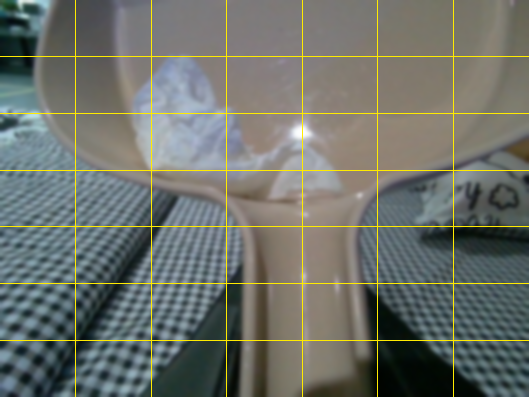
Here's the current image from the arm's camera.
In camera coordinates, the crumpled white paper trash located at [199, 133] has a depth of 12 cm.
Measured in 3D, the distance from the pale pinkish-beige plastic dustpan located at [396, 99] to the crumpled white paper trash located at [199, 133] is 10 cm.
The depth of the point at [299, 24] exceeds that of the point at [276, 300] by 10 cm.
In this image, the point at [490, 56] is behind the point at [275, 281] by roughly 7 cm.
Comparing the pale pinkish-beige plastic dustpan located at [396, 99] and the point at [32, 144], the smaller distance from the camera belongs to the pale pinkish-beige plastic dustpan located at [396, 99].
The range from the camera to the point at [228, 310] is 8 cm.
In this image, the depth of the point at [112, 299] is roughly 54 cm.
